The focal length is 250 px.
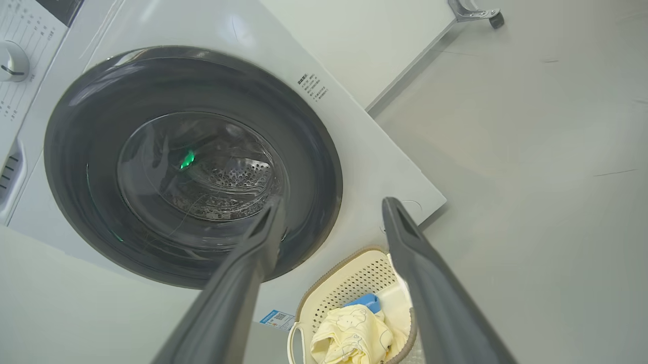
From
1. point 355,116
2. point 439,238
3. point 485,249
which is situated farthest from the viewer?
point 439,238

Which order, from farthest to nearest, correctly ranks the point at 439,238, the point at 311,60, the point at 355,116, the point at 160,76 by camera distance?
the point at 439,238, the point at 355,116, the point at 311,60, the point at 160,76

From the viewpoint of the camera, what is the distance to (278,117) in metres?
0.394

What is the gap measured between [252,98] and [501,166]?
588mm

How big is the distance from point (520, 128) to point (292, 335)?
2.466ft

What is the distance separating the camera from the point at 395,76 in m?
1.076

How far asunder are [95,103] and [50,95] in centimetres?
7.0

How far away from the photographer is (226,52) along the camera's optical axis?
37.0cm

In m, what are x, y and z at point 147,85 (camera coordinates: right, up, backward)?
(-0.247, 0.158, -0.343)

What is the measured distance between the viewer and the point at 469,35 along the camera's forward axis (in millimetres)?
1005

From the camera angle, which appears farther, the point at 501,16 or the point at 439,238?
the point at 501,16

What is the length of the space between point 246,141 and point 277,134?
0.090 meters

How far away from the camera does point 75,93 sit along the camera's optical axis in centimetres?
31.6

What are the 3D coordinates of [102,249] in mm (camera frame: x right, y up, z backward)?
(-422, -99, -459)

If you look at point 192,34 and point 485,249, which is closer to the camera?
point 192,34

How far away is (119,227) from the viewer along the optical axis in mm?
463

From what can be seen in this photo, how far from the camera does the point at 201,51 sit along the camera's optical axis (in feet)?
1.063

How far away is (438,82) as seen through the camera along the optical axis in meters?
0.983

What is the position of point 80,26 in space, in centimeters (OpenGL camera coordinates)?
(-32.2, 22.7, -30.8)

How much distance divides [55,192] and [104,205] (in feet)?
0.236

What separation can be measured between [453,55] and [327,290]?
104.2 centimetres

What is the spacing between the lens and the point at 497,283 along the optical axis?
46.5 cm
